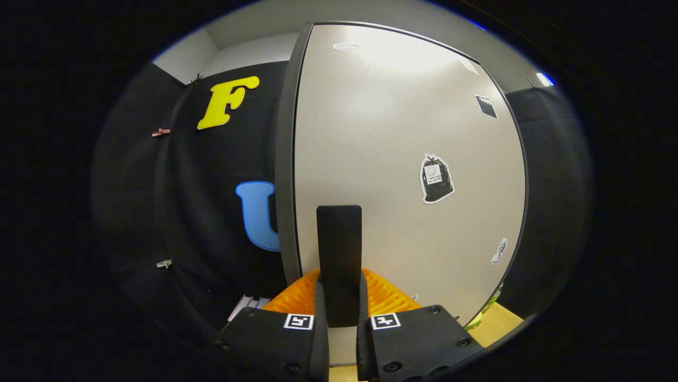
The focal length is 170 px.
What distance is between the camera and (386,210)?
0.476 feet

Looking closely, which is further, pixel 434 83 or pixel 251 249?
pixel 251 249

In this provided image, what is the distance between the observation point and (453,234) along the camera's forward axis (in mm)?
151

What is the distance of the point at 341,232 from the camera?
0.365ft

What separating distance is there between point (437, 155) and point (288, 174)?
13.8 cm

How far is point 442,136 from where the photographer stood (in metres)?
0.143

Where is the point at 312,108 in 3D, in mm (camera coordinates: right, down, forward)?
(-28, -93, 137)

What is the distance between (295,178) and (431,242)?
0.145 m

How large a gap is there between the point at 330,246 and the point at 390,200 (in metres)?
0.068

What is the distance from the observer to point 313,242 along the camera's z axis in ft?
0.474

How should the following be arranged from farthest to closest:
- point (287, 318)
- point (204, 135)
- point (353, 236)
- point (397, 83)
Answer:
point (204, 135), point (397, 83), point (353, 236), point (287, 318)

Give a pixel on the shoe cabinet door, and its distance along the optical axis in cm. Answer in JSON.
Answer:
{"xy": [402, 159], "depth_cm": 14.3}

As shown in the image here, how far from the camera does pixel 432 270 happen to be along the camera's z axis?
15.3 centimetres

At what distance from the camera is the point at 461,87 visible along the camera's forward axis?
0.140 meters

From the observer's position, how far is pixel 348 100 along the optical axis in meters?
0.138

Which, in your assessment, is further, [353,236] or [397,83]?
[397,83]

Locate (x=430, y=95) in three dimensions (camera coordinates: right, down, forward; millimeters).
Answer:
(95, -129, 140)

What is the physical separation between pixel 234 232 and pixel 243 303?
0.328 meters

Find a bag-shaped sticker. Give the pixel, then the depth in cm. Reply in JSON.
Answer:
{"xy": [436, 179], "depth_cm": 14.5}
